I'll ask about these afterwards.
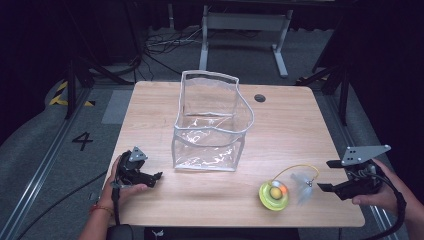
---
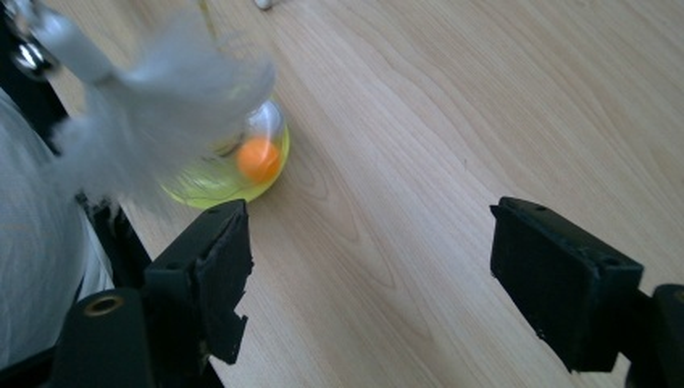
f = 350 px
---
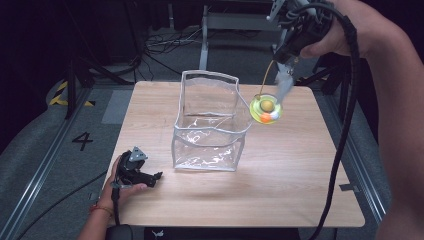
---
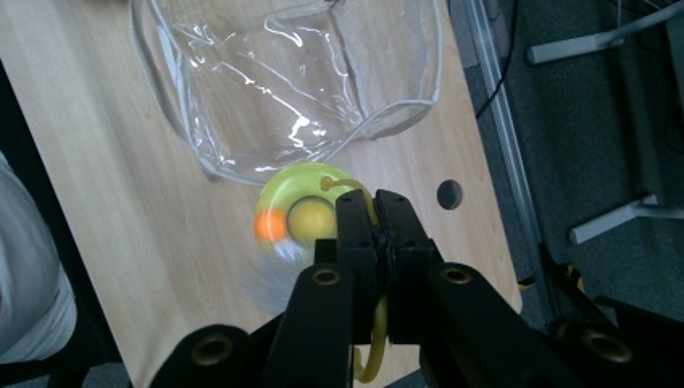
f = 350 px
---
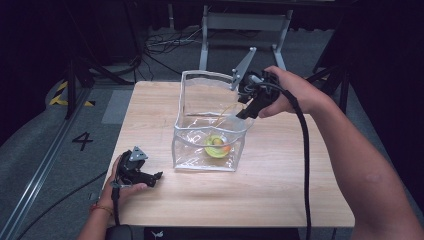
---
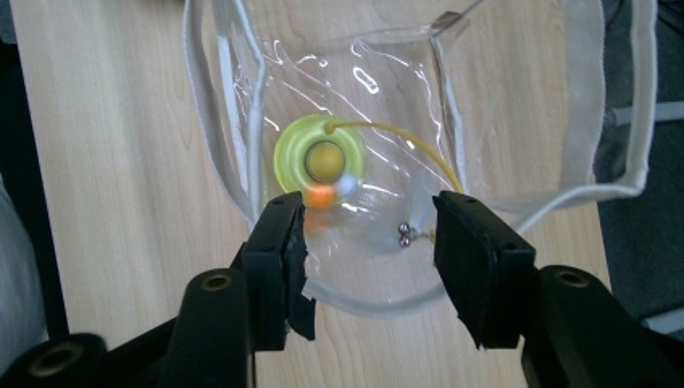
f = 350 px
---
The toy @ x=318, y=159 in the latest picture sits 31 centimeters from the camera.
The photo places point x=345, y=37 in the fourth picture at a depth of 51 centimeters.
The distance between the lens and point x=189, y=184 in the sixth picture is 34 centimeters.
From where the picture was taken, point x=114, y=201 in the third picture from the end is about 43 centimeters away.
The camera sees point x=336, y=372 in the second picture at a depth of 21 centimeters.
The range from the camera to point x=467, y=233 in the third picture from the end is 58 centimeters.
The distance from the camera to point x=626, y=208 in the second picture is 26 centimeters.
